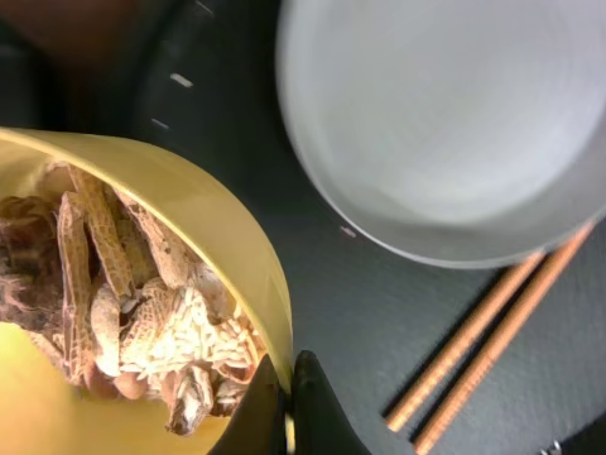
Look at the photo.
Give me the range from the camera to point 422,279.

0.234 m

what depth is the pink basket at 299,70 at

not in this picture

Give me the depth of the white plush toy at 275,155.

not in the image

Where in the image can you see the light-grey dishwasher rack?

light-grey dishwasher rack not found

